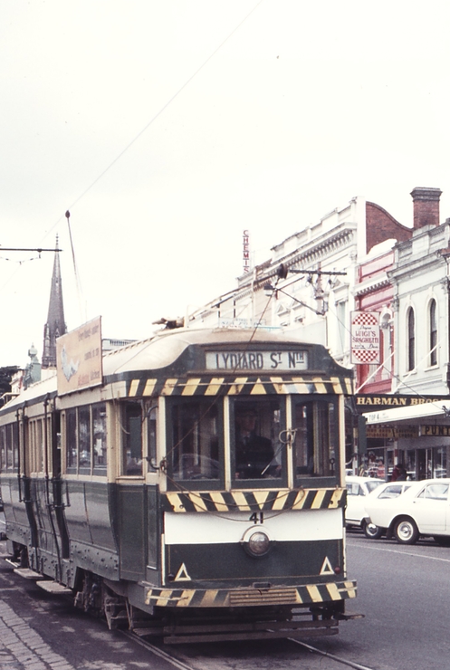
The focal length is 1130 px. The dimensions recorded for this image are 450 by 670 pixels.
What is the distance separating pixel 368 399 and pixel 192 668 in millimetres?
24946

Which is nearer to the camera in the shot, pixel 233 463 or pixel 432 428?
pixel 233 463

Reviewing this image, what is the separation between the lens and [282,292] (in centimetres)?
4927

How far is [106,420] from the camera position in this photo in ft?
37.4

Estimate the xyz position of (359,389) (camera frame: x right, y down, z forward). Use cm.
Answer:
(504, 205, 4224)

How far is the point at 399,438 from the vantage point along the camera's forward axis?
39.2m

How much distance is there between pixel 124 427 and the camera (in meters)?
11.0

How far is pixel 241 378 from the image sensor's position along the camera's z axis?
10415 mm

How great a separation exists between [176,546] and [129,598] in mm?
1250

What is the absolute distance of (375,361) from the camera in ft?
133

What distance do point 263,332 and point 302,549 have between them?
210 centimetres

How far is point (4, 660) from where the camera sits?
35.6 ft

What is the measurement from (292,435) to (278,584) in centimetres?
137

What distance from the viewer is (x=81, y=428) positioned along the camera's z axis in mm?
12675

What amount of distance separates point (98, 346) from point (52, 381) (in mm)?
3507

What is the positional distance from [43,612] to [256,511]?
512cm

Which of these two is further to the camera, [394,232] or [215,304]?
[394,232]

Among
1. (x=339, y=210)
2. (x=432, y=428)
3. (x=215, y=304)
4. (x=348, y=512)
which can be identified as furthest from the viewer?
(x=339, y=210)

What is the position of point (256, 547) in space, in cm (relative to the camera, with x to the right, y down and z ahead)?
(29, 192, 1019)

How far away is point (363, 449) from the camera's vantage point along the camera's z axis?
1092cm

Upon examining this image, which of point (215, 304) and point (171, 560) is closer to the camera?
point (171, 560)

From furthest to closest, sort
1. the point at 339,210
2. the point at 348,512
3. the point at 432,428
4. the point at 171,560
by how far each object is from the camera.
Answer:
the point at 339,210 > the point at 432,428 > the point at 348,512 > the point at 171,560

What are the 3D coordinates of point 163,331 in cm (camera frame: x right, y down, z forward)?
(-63, -3, 1163)
